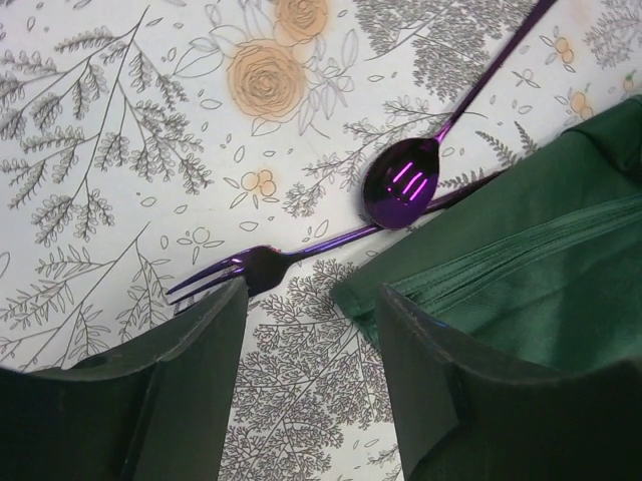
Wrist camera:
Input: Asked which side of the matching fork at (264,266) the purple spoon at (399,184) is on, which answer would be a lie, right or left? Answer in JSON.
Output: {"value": "left"}
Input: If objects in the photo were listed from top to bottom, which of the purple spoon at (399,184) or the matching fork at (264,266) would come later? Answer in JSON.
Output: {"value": "the matching fork"}
